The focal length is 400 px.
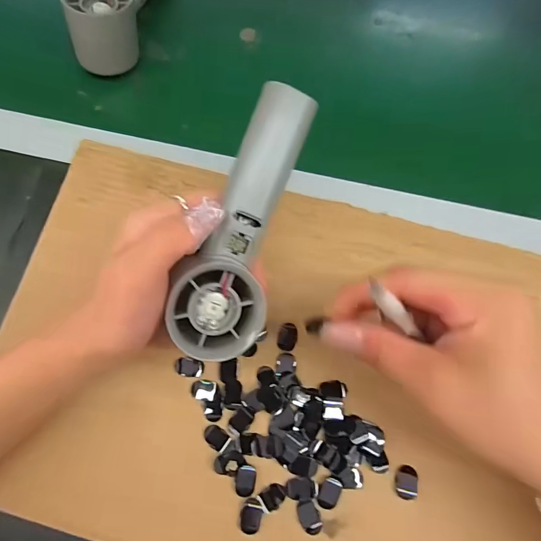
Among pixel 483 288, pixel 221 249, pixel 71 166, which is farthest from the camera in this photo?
pixel 71 166

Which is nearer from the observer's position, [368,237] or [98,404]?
[98,404]

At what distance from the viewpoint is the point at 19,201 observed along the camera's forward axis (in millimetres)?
294

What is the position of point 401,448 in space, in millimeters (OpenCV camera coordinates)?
(84, 118, 279)

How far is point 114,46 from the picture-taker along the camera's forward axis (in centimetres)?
33.2

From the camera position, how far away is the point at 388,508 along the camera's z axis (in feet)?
0.89

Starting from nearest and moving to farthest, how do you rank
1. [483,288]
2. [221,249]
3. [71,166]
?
[483,288] < [221,249] < [71,166]

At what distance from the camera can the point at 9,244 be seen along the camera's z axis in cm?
28.3

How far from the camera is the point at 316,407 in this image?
0.912ft

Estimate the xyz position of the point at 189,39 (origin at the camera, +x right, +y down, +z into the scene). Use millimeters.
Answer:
(-76, -210, 362)

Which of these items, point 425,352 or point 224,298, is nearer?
point 425,352

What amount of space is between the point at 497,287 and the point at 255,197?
125 millimetres

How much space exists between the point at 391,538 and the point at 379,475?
0.121ft

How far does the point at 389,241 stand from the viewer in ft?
1.08

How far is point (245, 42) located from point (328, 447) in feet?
1.17

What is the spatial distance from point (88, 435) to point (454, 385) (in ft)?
0.74

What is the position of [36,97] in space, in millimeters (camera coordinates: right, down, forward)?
(-537, -396, 871)

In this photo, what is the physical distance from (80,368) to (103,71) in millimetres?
269

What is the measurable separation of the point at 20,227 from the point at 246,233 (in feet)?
0.60

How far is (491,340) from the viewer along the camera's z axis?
19.1cm

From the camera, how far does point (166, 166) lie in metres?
0.33

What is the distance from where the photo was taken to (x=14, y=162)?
0.30 metres

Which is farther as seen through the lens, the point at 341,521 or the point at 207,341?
the point at 341,521
